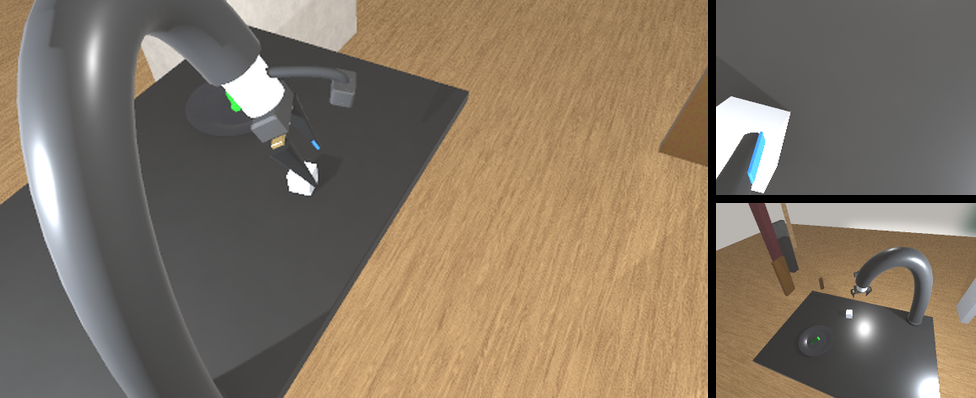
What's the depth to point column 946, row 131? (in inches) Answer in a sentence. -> Point column 946, row 131 lies at roughly 10.2 inches from the camera.
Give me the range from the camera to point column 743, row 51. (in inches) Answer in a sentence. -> The camera's distance to point column 743, row 51 comes out to 9.9 inches.
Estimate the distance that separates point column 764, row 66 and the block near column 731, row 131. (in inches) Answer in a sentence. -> The distance of point column 764, row 66 from the block near column 731, row 131 is about 2.0 inches.
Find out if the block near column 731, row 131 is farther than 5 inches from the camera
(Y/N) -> Y
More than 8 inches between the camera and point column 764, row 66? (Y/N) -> Y
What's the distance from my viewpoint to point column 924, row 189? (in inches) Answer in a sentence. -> The camera's distance to point column 924, row 189 comes out to 10.6 inches.
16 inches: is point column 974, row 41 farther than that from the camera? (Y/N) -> N
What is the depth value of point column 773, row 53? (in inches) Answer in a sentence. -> Point column 773, row 53 sits 9.9 inches from the camera.
